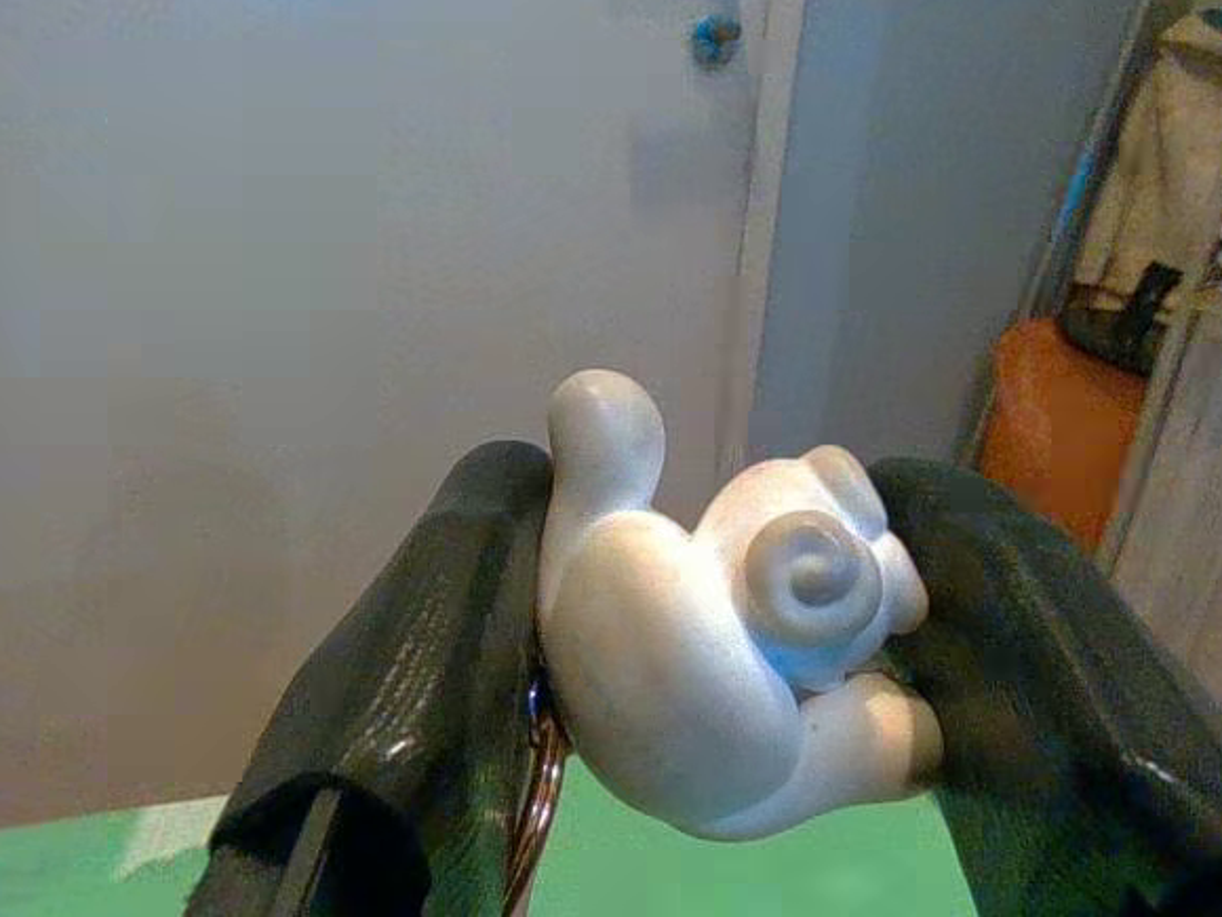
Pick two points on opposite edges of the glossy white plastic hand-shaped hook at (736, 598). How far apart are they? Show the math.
Actual span ≈ 3.6 cm
Endpoints: (541, 617), (920, 582)
Span in the image = √((920 − 541)² + (617 − 582)²) = 381 px
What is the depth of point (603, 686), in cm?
7.4
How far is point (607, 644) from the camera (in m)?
0.07
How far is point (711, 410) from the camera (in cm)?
90.8
